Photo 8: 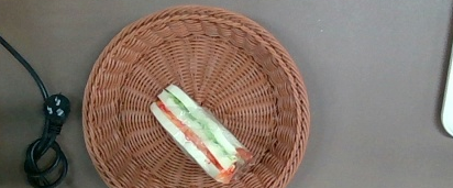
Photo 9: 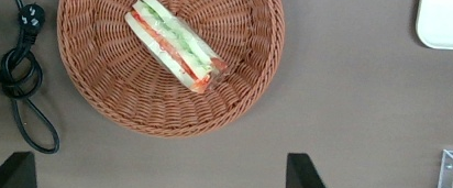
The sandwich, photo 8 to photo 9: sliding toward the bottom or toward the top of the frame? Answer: toward the top
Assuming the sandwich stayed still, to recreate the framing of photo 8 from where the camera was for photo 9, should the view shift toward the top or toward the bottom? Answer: toward the top
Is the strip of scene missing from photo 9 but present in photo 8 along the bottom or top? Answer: top
